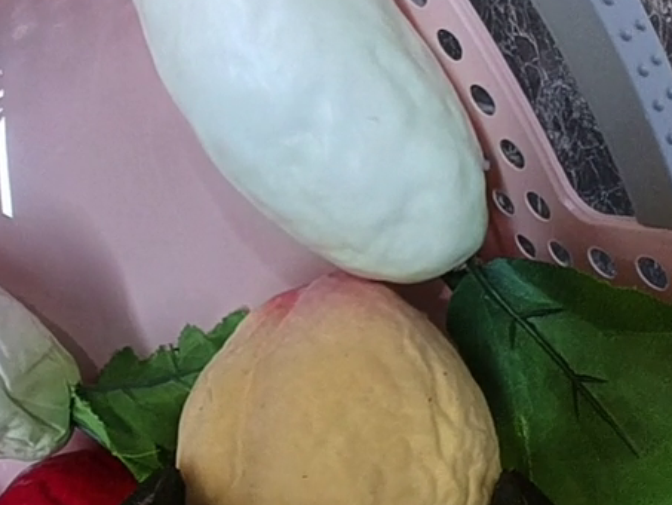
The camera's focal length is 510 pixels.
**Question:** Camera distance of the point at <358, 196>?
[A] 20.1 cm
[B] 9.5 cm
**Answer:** B

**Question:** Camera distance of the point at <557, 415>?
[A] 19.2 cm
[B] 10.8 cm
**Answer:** B

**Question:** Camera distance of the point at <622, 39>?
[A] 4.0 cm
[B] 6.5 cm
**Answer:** B

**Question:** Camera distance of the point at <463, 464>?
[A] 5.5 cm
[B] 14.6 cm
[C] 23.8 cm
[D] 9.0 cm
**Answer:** D

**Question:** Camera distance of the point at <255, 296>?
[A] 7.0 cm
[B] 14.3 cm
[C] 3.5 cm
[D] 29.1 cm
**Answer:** B

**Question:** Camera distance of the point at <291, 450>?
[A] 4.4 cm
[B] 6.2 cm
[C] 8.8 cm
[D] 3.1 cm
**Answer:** C

